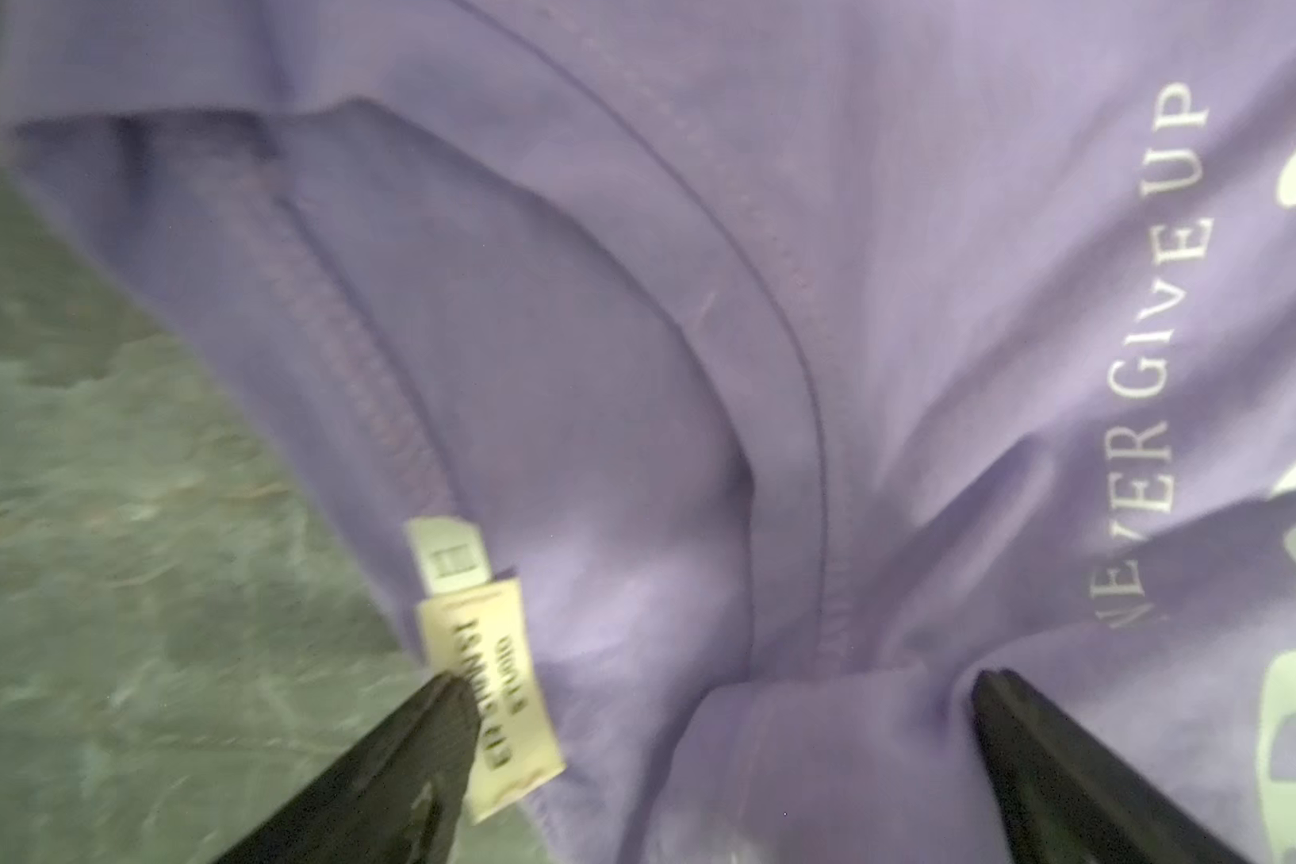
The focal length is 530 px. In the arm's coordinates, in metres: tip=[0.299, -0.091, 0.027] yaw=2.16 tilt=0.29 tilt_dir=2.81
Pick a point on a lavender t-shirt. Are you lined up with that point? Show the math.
Lavender t-shirt: pixel (897, 277)
Spot straight below the gripper: (706, 643)
Gap right in the picture ≈ 0.037 m
Gap up in the picture ≈ 0.067 m
Picture right, in the arm's axes = (cos(yaw), sin(yaw)) = (cos(2.16), sin(2.16)) = (-0.556, 0.831)
Picture up, in the arm's axes = (-sin(yaw), cos(yaw)) = (-0.831, -0.556)
Move = gap right × picture right + gap up × picture up = 0.037 × (-0.556, 0.831) + 0.067 × (-0.831, -0.556) = (-0.076, -0.007) m
Target = tip + move = (0.299, -0.091) + (-0.076, -0.007) = (0.223, -0.098) m
Length of the move = √((-0.076)² + (-0.007)²) = 0.076 m
Lined up (within 0.02 m)? 0.076 ≥ 0.02, so no
